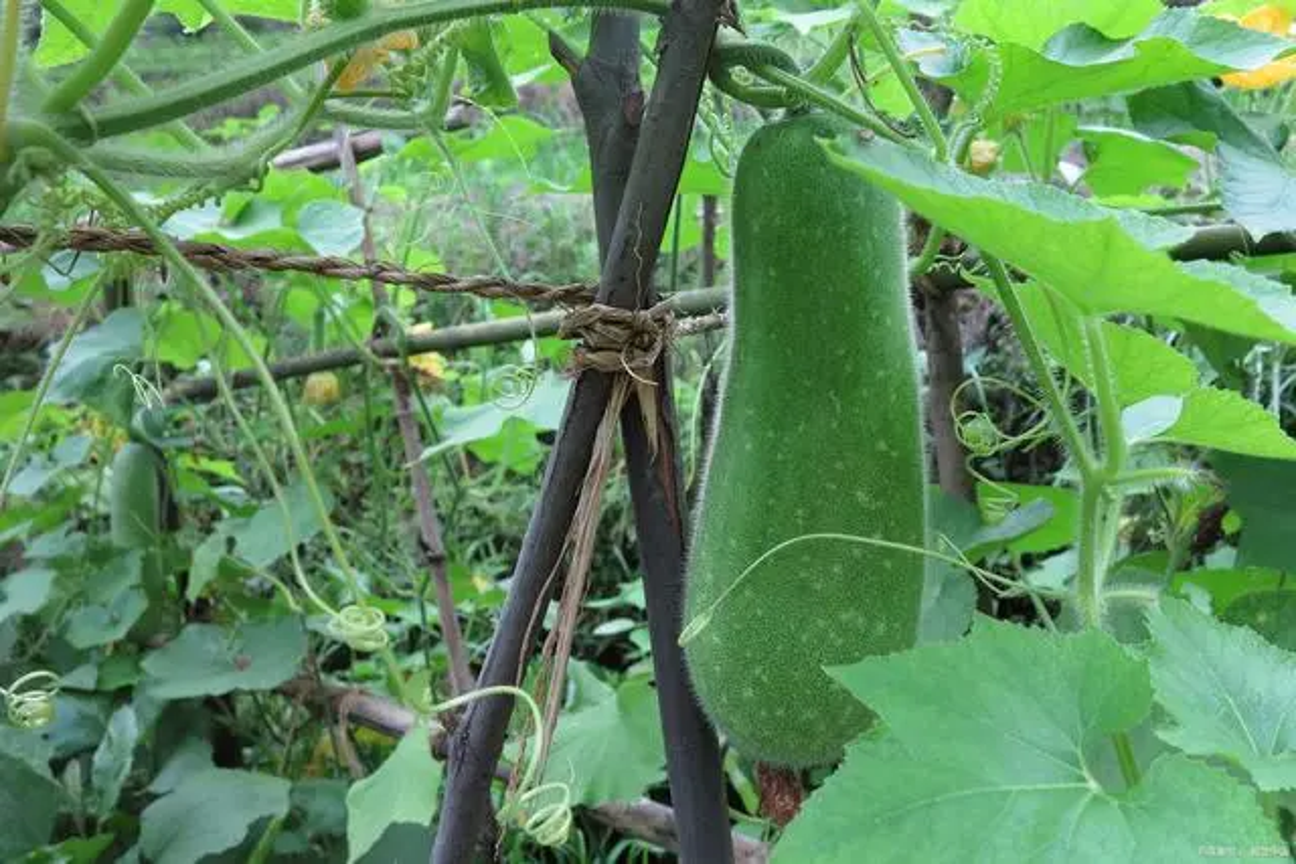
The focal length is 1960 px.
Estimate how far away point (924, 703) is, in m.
0.849
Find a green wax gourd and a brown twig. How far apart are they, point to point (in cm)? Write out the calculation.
Green wax gourd: pixel (806, 456), depth ~ 102.2 cm
Brown twig: pixel (448, 344), depth ~ 157.0 cm
Difference in the image plane ~ 25.6 cm
Depth difference = 157.0 - 102.2 = 54.8 cm
Distance = sqrt(difference in the image plane**2 + depth difference**2) = sqrt(25.6**2 + 54.8**2) = 60.5 cm
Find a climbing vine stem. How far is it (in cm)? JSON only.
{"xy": [221, 314], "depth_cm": 95.6}
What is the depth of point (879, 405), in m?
1.025
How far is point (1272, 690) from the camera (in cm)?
89.4
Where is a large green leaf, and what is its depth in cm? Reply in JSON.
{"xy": [1100, 61], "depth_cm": 103.1}
